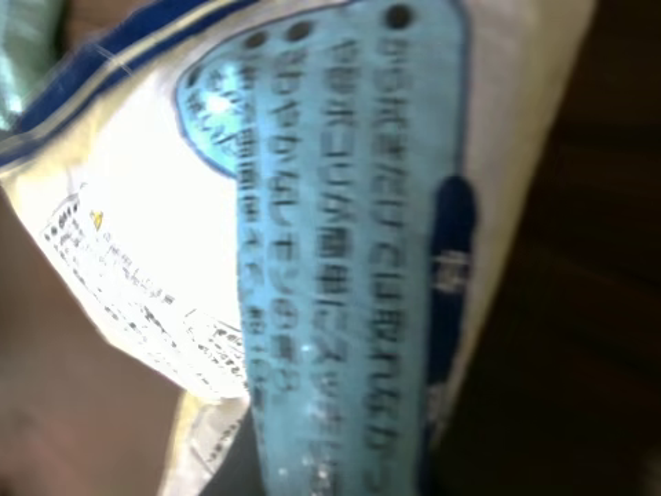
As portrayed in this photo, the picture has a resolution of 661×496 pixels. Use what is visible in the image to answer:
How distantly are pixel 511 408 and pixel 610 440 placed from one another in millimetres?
17

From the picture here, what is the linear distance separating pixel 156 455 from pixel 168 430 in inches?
0.87

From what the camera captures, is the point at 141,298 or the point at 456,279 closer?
the point at 456,279

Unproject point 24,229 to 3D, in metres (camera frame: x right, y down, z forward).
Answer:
(-0.178, -0.011, 0.247)

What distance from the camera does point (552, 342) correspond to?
87mm

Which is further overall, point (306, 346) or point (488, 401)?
point (488, 401)

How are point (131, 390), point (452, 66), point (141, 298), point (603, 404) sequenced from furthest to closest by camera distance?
point (131, 390)
point (141, 298)
point (603, 404)
point (452, 66)

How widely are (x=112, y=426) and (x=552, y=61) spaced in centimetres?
24.1

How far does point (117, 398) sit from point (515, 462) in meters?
0.186

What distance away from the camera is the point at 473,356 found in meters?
0.097

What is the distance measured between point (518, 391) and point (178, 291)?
8.1cm

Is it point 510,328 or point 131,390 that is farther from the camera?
point 131,390

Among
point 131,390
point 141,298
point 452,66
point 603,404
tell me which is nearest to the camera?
point 452,66

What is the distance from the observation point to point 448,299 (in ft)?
0.201

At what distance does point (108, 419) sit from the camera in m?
0.223

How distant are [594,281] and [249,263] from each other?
0.061 meters

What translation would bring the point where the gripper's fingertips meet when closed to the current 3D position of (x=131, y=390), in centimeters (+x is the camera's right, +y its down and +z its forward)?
(-8.6, 3.1, 10.6)

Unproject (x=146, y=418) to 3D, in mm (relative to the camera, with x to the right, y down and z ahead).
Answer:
(-83, 77, 197)

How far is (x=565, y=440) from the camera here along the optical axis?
0.089 m

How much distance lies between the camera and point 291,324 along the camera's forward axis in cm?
6.2

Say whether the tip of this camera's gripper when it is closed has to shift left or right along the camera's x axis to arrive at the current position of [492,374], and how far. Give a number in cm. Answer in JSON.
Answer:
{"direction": "right", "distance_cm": 4.0}

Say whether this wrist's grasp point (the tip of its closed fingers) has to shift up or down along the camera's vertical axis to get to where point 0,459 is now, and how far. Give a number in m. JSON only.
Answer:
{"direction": "down", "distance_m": 0.158}

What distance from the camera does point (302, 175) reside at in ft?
0.199

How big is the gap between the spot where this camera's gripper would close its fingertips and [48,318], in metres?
0.221

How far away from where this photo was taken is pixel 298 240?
6.1 cm

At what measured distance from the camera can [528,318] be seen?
0.293 feet

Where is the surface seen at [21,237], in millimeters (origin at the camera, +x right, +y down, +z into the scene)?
(-183, -6, 253)
